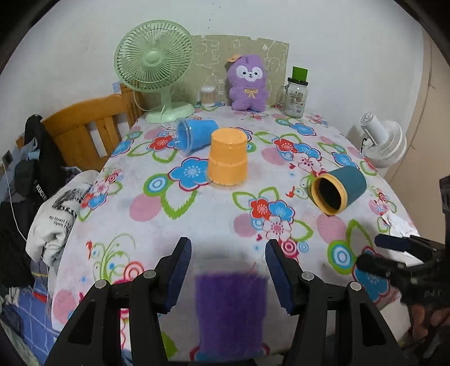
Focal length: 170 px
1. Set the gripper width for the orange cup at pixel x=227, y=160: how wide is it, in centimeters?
5.9 centimeters
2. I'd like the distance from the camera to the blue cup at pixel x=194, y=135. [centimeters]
31.0 centimeters
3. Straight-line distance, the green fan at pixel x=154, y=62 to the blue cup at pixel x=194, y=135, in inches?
9.6 inches
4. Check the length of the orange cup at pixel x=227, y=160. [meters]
0.091 meters
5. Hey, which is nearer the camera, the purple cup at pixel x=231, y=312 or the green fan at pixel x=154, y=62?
The purple cup
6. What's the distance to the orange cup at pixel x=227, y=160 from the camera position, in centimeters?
24.4 centimeters
